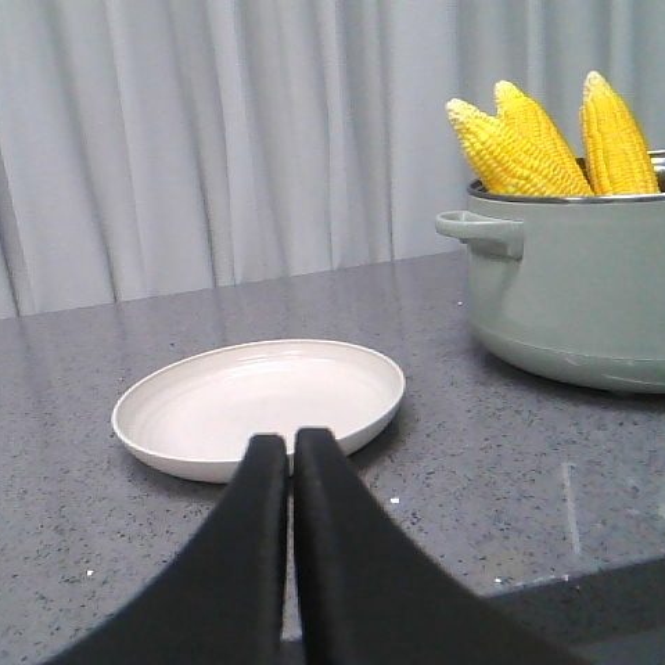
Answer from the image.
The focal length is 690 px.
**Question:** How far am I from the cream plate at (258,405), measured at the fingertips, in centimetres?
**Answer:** Approximately 38.0 centimeters.

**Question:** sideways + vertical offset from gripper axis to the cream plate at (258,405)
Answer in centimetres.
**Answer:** 1.5 centimeters left; 18.1 centimeters down.

